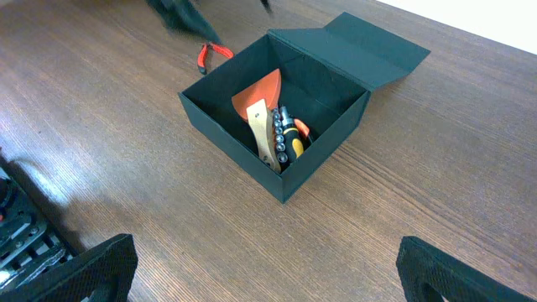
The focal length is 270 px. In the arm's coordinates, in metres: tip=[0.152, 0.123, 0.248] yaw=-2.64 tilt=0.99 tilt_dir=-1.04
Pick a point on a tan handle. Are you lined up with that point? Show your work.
Tan handle: pixel (260, 117)
Where the gripper would land if lowered vertically: (275, 298)
Gap right in the image ≈ -0.018 m
Gap up in the image ≈ 0.235 m
Image right, in the arm's axes = (cos(yaw), sin(yaw)) = (cos(-2.64), sin(-2.64)) = (-0.877, -0.481)
Image up, in the arm's axes = (-sin(yaw), cos(yaw)) = (0.481, -0.877)
Move = gap right * image right + gap up * image up = -0.018 * (-0.877, -0.481) + 0.235 * (0.481, -0.877) = (0.129, -0.197) m
New position = tip + move = (0.152, 0.123) + (0.129, -0.197) = (0.281, -0.074) m
Length of the move = sqrt(0.129^2 + (-0.197)^2) = 0.235 m
Lined up (within 0.02 m)? 0.235 >= 0.02, so no
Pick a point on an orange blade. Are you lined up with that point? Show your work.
Orange blade: pixel (265, 88)
Where the gripper would land if lowered vertically: (275, 298)
Gap right in the image ≈ -0.011 m
Gap up in the image ≈ 0.292 m
Image right, in the arm's axes = (cos(yaw), sin(yaw)) = (cos(-2.64), sin(-2.64)) = (-0.877, -0.481)
Image up, in the arm's axes = (-sin(yaw), cos(yaw)) = (0.481, -0.877)
Move = gap right * image right + gap up * image up = -0.011 * (-0.877, -0.481) + 0.292 * (0.481, -0.877) = (0.150, -0.251) m
New position = tip + move = (0.152, 0.123) + (0.150, -0.251) = (0.302, -0.128) m
Length of the move = sqrt(0.150^2 + (-0.251)^2) = 0.292 m
Lined up (within 0.02 m)? 0.292 >= 0.02, so no
